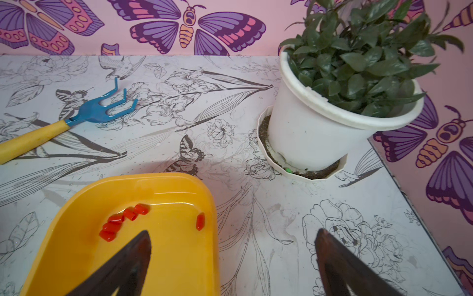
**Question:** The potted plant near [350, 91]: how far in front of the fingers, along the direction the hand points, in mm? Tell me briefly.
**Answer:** 109 millimeters or so.

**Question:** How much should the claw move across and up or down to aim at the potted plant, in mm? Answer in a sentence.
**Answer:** Correction is 117 millimeters to the right and 58 millimeters up.

